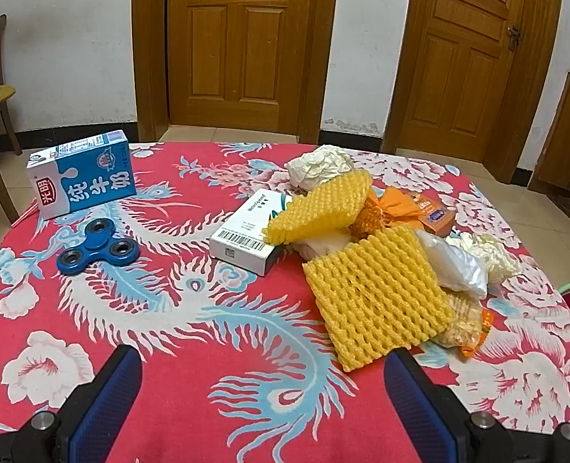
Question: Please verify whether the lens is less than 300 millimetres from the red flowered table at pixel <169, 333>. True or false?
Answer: true

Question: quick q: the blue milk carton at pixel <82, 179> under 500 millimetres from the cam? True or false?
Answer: true

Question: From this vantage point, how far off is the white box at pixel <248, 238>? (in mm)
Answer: 263

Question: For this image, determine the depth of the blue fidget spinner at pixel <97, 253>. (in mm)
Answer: 249

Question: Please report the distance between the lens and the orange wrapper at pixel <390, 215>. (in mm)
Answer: 253

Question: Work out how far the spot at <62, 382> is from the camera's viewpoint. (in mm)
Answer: 164

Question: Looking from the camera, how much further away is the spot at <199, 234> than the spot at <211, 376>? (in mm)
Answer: 106

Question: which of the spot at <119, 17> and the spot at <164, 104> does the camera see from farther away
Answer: spot at <164, 104>

